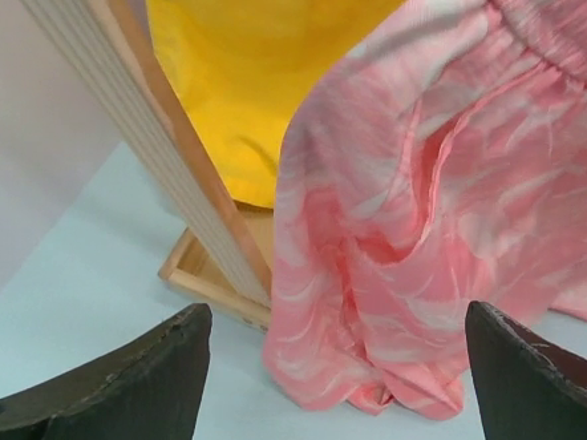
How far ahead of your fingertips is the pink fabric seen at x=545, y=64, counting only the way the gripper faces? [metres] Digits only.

0.081

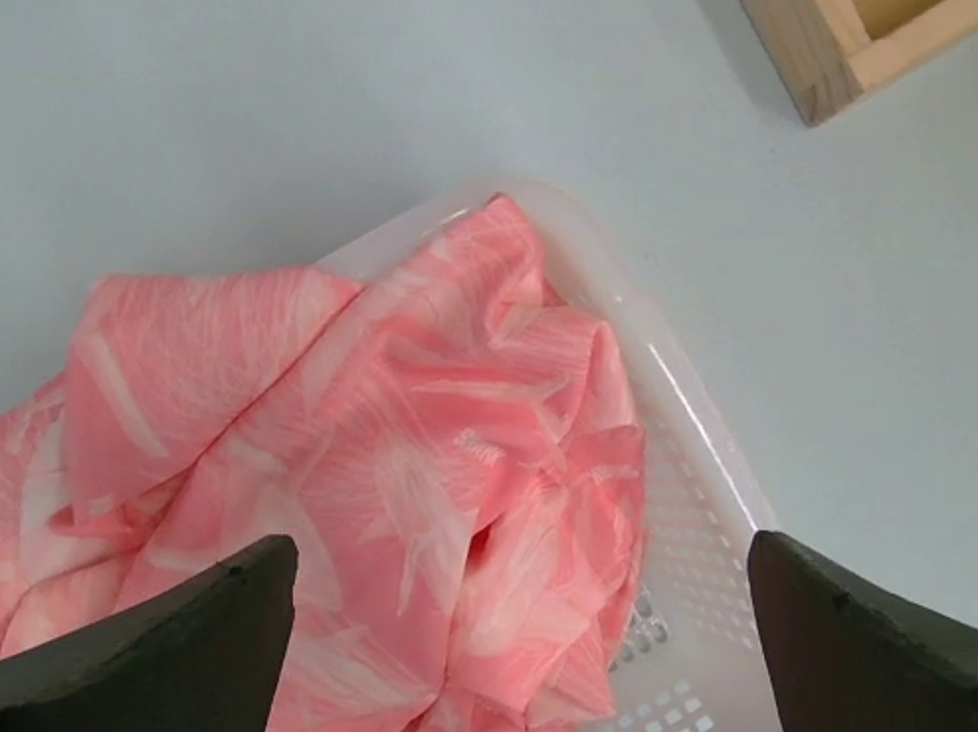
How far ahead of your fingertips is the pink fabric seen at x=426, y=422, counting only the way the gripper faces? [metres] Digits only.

0.107

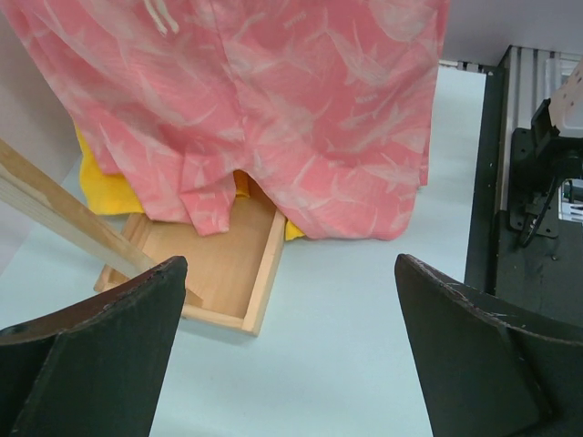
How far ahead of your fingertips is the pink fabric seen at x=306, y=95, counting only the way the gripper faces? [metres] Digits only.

0.285

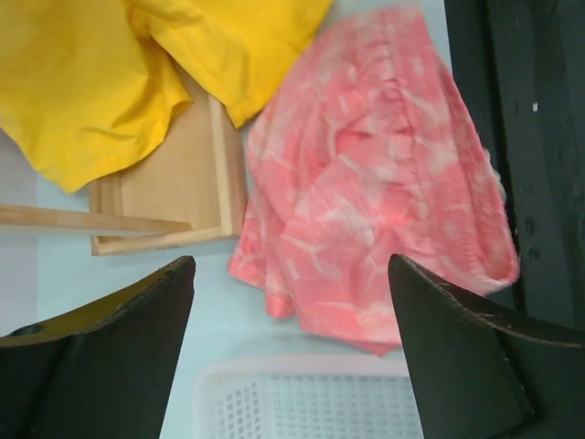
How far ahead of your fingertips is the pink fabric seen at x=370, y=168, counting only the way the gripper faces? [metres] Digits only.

0.191

